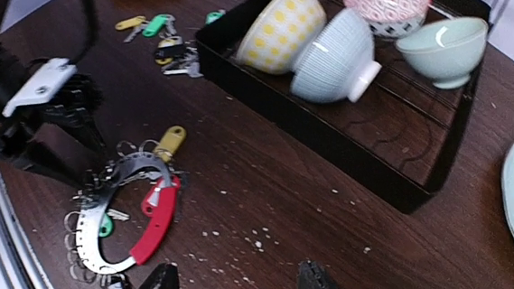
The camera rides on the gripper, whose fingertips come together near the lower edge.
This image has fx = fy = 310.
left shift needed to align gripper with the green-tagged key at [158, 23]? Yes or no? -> yes
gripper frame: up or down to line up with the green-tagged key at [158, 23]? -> Move the gripper up.
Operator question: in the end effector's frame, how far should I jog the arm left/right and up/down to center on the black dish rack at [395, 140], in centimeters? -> You'd move 17.1 centimeters right and 5.6 centimeters down.
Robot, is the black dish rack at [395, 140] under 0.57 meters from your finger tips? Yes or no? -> yes
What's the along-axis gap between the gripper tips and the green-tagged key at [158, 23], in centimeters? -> I'd say 40.5 centimeters.
